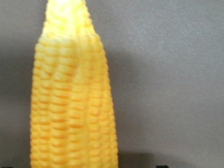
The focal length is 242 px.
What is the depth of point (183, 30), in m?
0.143
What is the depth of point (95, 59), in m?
0.120
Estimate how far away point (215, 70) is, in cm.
14.6
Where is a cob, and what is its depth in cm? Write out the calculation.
Pixel: (72, 131)
Endpoints: (30, 107), (112, 102)
Span in the image = sqrt((112 - 30)^2 + (107 - 102)^2) = 82 px
Real span: about 4.3 cm
Distance from the camera = focal length * real span / span in the image = 242 * 4.3 / 82 = 12.7 cm
